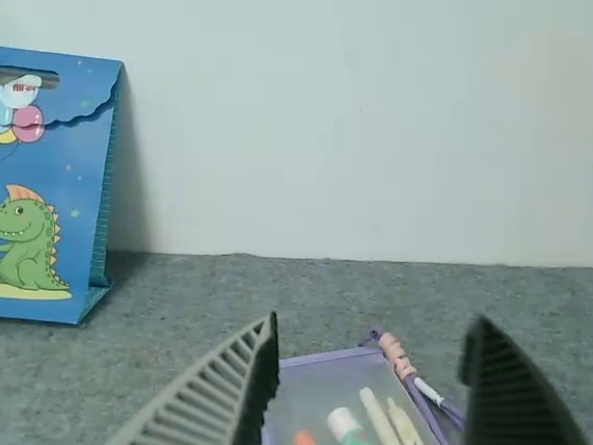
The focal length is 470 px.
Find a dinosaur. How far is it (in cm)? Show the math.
Position in the image: (26, 239)
Edge pixels: (15, 184), (32, 289)
Span in the image = √((32 - 15)² + (289 - 184)²) = 106 px
True span ≈ 10.2 cm
Depth = focal length × true span / span in the image = 470 × 10.2 / 106 = 45.2 cm
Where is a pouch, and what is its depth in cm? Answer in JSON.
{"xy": [338, 400], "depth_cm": 38.2}
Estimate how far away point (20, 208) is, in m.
0.447
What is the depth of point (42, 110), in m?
0.451
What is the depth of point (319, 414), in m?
0.370
